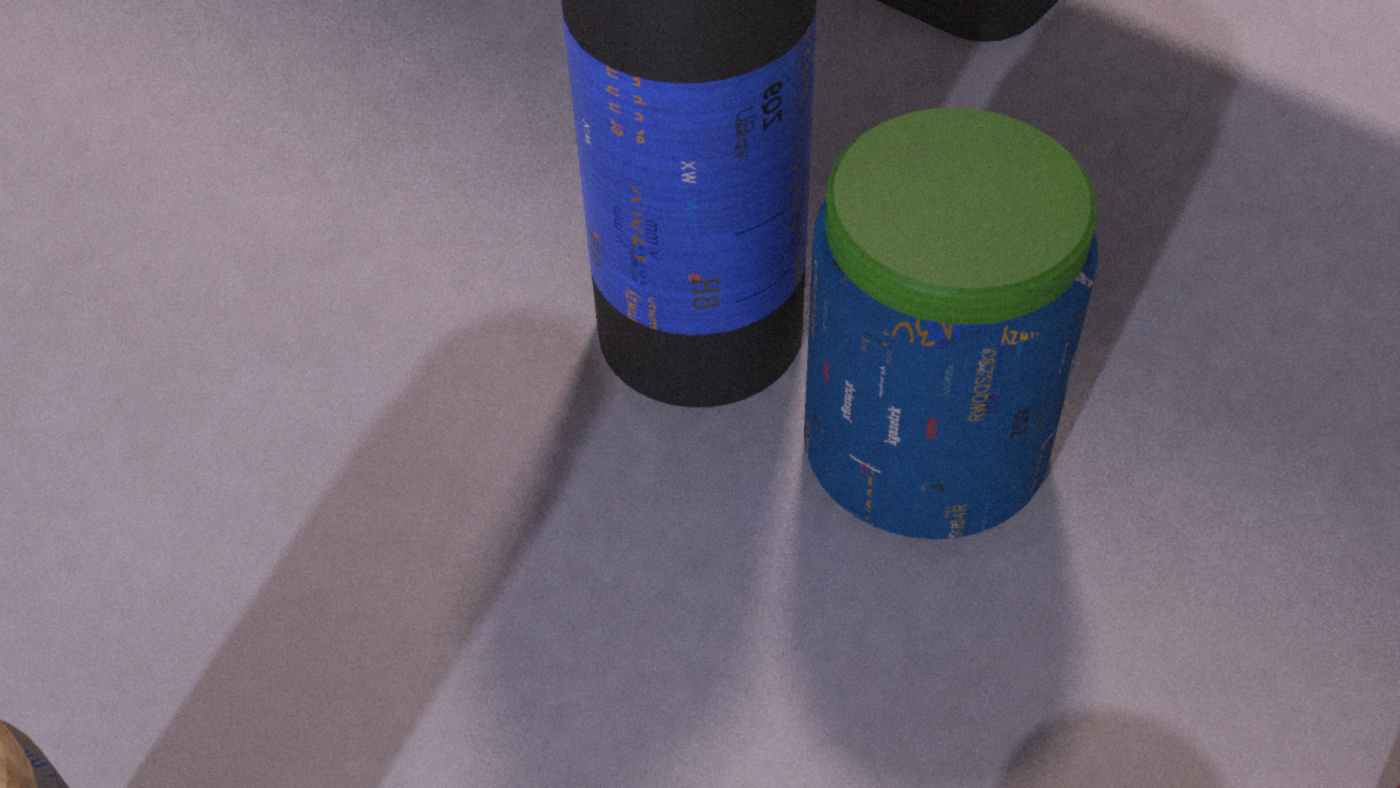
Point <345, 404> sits 0.586 m from the camera.
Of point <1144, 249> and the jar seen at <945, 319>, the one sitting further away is point <1144, 249>.
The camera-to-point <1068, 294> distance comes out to 0.469 m.
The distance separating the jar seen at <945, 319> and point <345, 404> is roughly 0.236 m.
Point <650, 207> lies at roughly 0.506 m from the camera.
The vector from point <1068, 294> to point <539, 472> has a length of 0.196 m.
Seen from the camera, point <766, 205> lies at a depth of 0.513 m.
